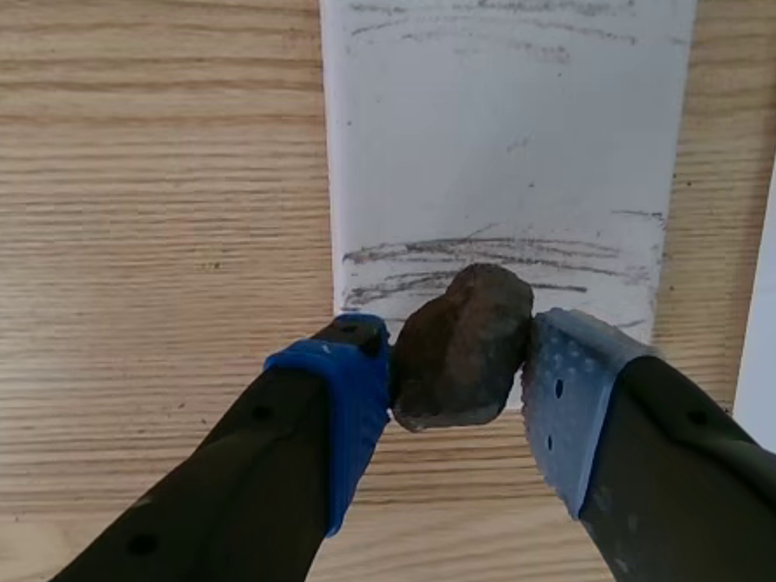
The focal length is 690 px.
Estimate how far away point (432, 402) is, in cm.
13.2
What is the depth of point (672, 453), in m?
0.093
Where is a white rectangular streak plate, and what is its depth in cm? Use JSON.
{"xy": [507, 44], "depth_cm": 10.9}
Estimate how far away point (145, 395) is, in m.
0.144
